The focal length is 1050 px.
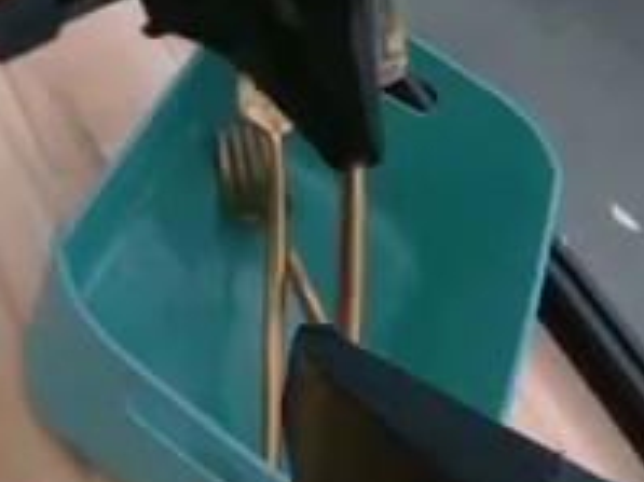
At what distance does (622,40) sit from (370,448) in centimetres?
234.9

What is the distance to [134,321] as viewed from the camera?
1.281ft

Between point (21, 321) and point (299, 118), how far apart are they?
0.411 ft

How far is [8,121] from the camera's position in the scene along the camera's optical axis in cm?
41.8

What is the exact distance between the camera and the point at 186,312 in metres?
0.404

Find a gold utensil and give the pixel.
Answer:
(347,231)

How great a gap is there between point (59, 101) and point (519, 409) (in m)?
0.227

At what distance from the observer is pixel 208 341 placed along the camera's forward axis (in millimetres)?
402

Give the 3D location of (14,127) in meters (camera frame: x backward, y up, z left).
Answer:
(-0.418, 0.047, 0.126)

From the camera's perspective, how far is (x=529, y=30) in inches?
86.89

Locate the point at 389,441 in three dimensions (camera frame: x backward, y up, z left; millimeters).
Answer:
(-87, -16, -5)

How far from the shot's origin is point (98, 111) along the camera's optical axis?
0.445 m

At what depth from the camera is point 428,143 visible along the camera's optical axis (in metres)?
0.451

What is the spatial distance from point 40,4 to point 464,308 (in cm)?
19.7

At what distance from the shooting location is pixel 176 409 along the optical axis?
291 millimetres
